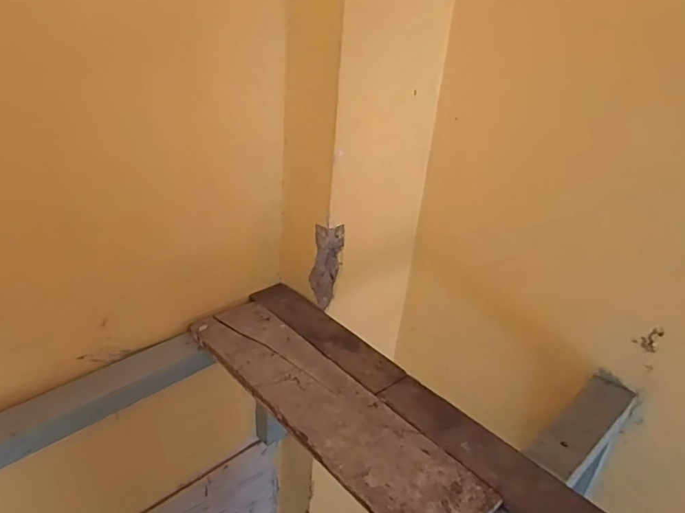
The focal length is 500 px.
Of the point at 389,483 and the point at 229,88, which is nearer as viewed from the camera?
the point at 389,483

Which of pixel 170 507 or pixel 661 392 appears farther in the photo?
pixel 170 507

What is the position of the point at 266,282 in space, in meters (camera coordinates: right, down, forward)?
(-0.133, 0.047, 0.858)

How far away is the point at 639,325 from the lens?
2.332ft

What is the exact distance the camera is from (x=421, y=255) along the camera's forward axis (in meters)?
0.932

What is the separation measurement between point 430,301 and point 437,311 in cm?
2.4

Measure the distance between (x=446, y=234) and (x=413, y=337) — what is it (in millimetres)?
211

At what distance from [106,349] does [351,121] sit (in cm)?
47.7

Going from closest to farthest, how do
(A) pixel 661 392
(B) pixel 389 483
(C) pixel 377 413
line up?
(B) pixel 389 483 < (C) pixel 377 413 < (A) pixel 661 392

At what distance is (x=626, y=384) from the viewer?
73.2 centimetres

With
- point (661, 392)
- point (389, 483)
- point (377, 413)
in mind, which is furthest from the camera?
point (661, 392)

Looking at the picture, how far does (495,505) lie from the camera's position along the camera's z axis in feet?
1.700

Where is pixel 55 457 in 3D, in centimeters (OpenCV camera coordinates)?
(-47.5, 33.2, 77.9)

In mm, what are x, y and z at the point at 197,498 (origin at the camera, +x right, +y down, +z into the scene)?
(-282, 470, 915)

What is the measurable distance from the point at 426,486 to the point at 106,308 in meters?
0.476

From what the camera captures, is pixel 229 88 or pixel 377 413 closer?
pixel 377 413

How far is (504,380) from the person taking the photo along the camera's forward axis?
85.7 cm

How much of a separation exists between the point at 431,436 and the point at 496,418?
31.8 cm

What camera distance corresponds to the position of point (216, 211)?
0.784 meters

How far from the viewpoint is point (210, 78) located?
71.8cm

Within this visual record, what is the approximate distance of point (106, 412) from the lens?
622 millimetres

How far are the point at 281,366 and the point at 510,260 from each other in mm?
419

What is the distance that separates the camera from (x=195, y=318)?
78.3 cm
